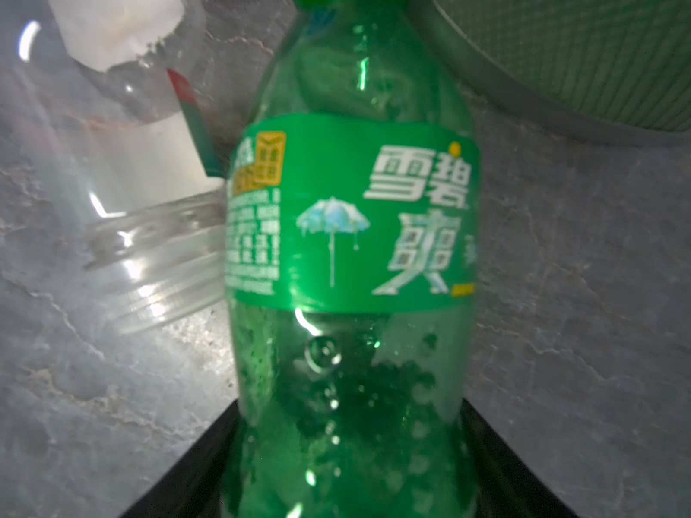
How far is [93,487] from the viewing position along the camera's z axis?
0.114 metres

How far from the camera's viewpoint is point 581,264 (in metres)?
0.110

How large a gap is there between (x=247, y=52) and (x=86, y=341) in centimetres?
11.7

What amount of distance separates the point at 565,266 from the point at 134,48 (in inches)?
6.98

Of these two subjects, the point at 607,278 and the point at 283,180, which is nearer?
the point at 283,180

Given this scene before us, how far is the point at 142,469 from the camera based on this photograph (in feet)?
0.373

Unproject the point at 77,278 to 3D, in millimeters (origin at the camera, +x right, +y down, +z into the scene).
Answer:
(-101, 7, 110)

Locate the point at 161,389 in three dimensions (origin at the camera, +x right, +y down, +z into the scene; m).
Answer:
(-0.070, 0.046, 0.112)

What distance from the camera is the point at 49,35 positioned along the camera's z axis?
10.5 cm

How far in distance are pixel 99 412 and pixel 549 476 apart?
0.175 m

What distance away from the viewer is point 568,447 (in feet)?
0.373

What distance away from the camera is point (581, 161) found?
10.8cm

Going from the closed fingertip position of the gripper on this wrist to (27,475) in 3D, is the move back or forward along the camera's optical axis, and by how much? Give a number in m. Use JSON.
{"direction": "forward", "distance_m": 0.018}

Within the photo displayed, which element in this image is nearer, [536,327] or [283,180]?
[283,180]

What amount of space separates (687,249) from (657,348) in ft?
0.121

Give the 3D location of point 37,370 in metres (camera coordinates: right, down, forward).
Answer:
(-0.117, 0.039, 0.112)

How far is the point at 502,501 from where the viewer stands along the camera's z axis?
0.068 m

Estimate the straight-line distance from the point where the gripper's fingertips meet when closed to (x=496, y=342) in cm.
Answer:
5.8

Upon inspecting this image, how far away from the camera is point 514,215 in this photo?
10.9 cm

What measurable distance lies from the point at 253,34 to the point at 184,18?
0.085 ft

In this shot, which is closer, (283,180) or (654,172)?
(283,180)

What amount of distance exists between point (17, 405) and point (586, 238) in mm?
224

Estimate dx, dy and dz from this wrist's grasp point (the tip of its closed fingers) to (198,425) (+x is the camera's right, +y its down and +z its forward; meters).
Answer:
(-0.062, 0.011, 0.017)

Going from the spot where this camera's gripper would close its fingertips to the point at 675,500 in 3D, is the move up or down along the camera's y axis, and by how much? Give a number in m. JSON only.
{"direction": "down", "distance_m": 0.039}

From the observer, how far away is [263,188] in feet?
0.218
